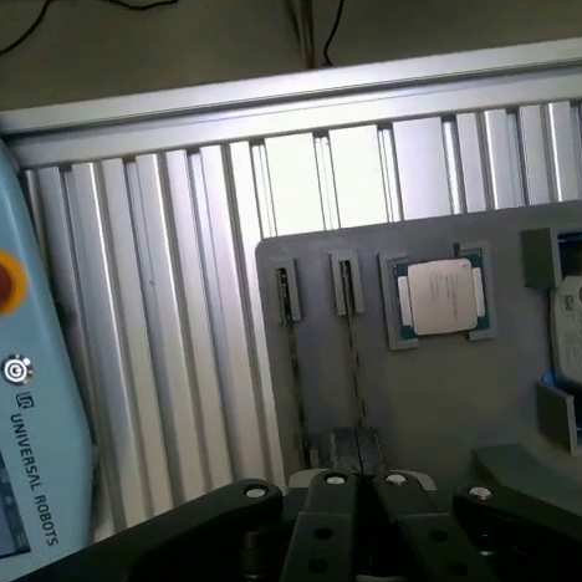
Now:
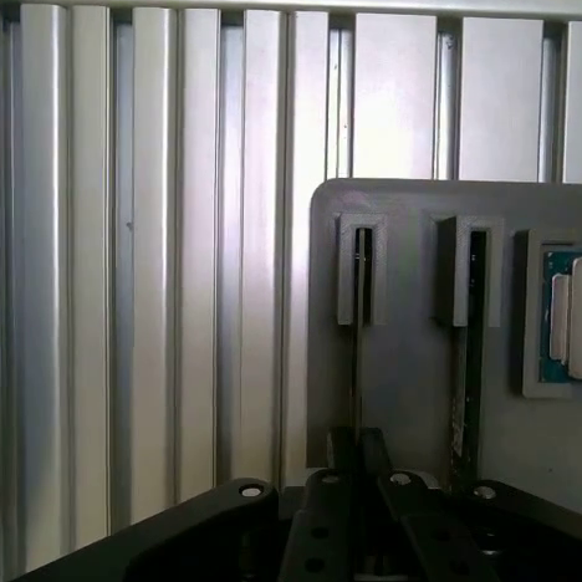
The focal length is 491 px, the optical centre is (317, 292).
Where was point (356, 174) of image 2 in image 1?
[278, 232]
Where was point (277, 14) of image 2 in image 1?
[219, 147]
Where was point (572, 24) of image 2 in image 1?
[395, 124]
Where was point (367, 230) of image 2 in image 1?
[282, 269]
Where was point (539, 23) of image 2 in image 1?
[373, 126]
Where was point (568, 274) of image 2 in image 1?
[406, 275]
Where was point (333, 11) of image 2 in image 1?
[251, 139]
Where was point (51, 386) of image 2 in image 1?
[120, 383]
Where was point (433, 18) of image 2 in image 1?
[310, 133]
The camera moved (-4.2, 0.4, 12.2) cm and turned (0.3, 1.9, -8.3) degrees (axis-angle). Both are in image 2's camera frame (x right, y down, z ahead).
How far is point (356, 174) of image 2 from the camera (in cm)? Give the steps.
In image 1: (278, 232)
Lens distortion: small
Without the rotation = (278, 232) rotated by (-0.3, -1.9, 8.3) degrees = (271, 228)
Parallax in x = 271 - 356 = -85 px
Pixels from centre = 271 - 317 = -46 px
Depth = (focal length · move right - pixels from centre · move ahead) / parallax = (491 · (-4.2) - (-46) · 12.2) / (-85) = (-2062.2 - (-561.2)) / (-85) = -1501 / (-85) = 17.7 cm
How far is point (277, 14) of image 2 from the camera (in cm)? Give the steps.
In image 1: (219, 147)
Lens distortion: small
Without the rotation = (219, 147) rotated by (-0.3, -1.9, 8.3) degrees = (224, 135)
Parallax in y = 135 - 14 = 121 px
Pixels from centre = 135 - 292 = -157 px
Depth = (focal length · move down - pixels from centre · move ahead) / parallax = (491 · 0.4 - (-157) · 12.2) / 121 = (196.4 - (-1915.4)) / 121 = 2111.8 / 121 = 17.5 cm
